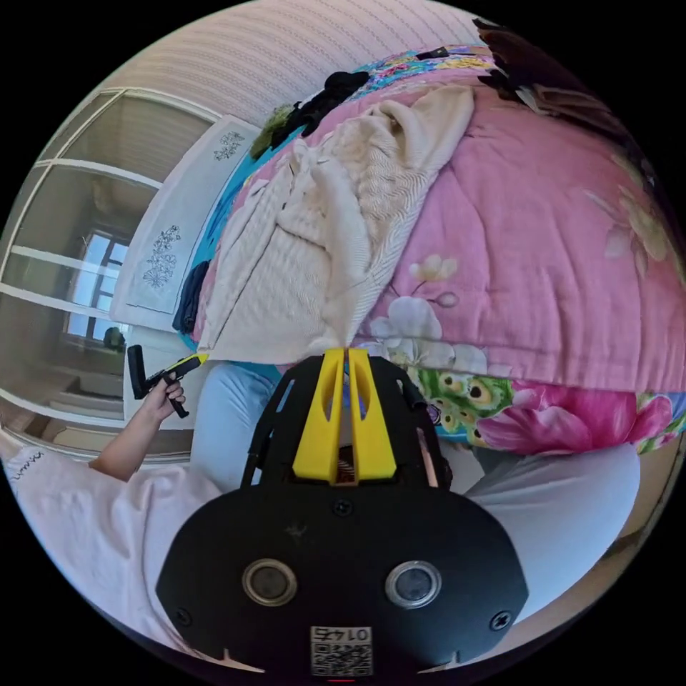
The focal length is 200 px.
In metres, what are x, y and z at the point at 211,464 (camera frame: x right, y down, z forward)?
(-0.239, 0.212, 0.290)

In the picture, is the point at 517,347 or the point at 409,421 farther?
the point at 517,347

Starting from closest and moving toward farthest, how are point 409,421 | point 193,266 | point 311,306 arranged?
point 409,421 < point 311,306 < point 193,266

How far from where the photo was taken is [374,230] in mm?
179

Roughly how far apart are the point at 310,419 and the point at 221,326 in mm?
433

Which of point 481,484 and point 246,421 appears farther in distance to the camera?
point 246,421

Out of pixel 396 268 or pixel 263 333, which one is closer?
pixel 396 268

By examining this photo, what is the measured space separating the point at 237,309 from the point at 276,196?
314 millimetres

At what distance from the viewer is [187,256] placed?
0.98m

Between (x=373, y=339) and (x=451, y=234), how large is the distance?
12.4cm

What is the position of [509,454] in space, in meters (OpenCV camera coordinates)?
(0.200, 0.124, 0.168)

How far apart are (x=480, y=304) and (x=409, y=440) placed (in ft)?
0.41

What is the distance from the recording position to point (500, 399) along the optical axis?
0.442 ft

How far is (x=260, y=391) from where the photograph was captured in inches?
19.29

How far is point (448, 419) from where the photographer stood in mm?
187

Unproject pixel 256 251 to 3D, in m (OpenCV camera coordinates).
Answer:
(-0.177, -0.204, 0.368)

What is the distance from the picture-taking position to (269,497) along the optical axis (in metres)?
0.04

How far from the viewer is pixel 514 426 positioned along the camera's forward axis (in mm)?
137

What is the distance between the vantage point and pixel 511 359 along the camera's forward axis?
122 mm

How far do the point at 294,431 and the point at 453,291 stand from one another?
15.3 cm

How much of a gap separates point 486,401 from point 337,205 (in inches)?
9.93

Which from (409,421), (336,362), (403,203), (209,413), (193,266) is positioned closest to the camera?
(409,421)

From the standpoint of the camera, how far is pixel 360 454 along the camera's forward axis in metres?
0.06
